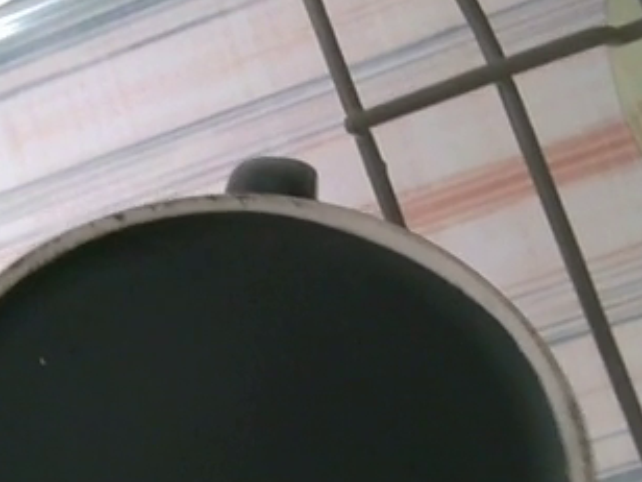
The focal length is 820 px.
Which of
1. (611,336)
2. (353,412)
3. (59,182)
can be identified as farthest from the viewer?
(59,182)

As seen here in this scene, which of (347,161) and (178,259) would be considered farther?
(347,161)

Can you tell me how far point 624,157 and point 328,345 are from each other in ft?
1.797

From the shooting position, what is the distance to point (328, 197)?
0.613m

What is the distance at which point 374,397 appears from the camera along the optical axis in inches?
3.69

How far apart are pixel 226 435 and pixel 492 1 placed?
577 millimetres

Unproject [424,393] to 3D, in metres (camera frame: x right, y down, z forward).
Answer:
(0.012, 0.017, 0.093)

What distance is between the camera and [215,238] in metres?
0.104

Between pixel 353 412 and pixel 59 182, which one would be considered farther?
pixel 59 182

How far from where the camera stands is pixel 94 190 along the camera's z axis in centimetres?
62.8

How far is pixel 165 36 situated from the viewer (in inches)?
25.06

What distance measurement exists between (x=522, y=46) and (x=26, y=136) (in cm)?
38.1

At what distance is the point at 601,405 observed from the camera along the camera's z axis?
579mm

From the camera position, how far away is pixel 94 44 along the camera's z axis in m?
0.640

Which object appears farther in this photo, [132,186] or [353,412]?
[132,186]

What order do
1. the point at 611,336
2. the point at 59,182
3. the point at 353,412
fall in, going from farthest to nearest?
the point at 59,182 → the point at 611,336 → the point at 353,412

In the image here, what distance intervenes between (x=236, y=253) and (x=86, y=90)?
57.3cm

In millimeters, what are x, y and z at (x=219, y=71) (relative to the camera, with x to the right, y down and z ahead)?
(-77, -127, 630)

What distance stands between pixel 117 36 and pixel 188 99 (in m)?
0.076

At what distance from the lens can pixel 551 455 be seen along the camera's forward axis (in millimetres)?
87

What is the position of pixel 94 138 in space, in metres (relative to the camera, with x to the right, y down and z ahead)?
(-0.175, -0.079, 0.633)

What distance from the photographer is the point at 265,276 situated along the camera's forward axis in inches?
4.01
